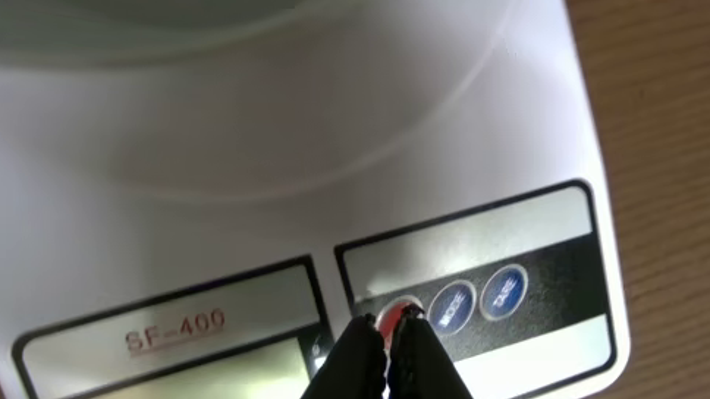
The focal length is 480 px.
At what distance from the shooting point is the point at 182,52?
0.10m

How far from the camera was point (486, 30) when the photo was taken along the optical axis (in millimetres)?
112

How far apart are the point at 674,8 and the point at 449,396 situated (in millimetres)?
147

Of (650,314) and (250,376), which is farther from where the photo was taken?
(650,314)

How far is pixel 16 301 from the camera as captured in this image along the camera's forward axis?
4.34 inches

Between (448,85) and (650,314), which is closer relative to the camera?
(448,85)

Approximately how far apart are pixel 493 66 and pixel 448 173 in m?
0.03

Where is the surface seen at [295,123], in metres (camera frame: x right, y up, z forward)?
(-0.013, 0.017, 0.111)

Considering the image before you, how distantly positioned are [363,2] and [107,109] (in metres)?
0.06

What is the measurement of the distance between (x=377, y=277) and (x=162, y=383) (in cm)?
5.6

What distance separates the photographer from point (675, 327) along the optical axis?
0.478 feet

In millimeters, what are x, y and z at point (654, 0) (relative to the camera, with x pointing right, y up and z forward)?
(95, 63, 141)

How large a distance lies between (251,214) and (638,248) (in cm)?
11.8

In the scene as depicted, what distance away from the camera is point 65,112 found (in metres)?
0.10

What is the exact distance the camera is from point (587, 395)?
13.0cm

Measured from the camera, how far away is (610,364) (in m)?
0.13

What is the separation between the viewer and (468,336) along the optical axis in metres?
0.12

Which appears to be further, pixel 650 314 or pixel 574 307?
pixel 650 314

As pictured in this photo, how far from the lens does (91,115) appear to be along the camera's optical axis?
4.10 inches

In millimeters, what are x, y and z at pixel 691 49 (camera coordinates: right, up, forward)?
(108, 48, 142)

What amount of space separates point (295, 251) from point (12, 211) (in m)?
0.06
